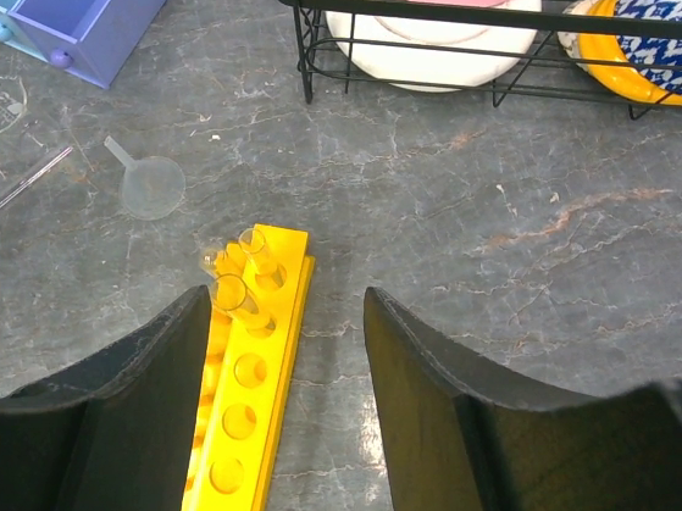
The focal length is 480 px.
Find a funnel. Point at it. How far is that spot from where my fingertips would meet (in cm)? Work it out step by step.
Where the fingertips would meet: at (285, 298), depth: about 14.9 cm
Funnel: at (154, 181), depth: about 45.1 cm
Forward = object depth - fingertip depth = 45.1 - 14.9 = 30.2 cm
Right of the fingertips: about -12.8 cm
Down from the fingertips: about -6.8 cm
Straight-line distance = sqrt(forward^2 + right^2 + down^2) = sqrt(30.2^2 + (-12.8)^2 + (-6.8)^2) = 33.5 cm
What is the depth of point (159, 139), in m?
0.463
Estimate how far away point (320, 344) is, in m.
0.398
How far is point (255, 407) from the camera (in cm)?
30.3
